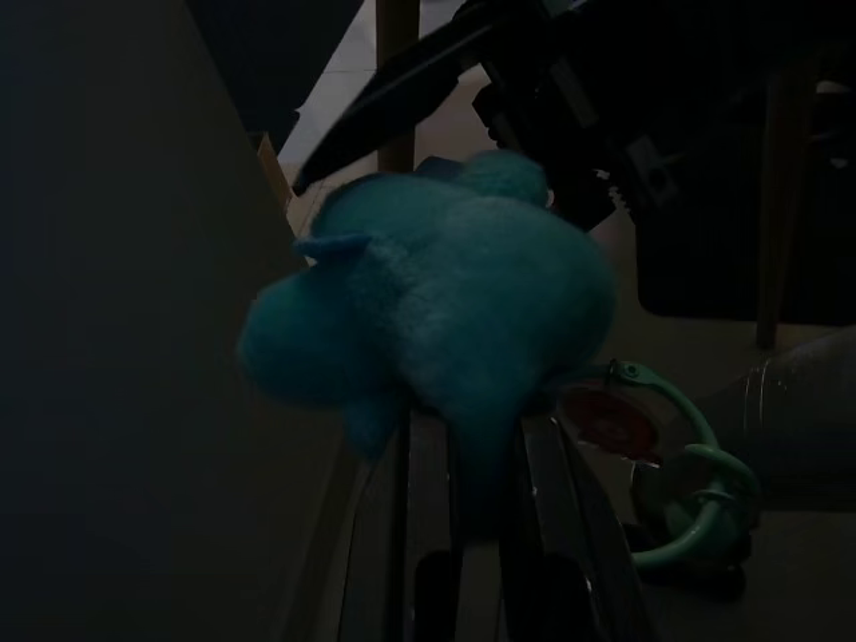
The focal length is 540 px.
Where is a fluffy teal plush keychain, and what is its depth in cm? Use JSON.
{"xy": [450, 294], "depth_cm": 9.0}
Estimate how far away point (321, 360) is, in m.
0.11
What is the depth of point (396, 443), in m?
0.08
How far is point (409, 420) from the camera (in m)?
0.09
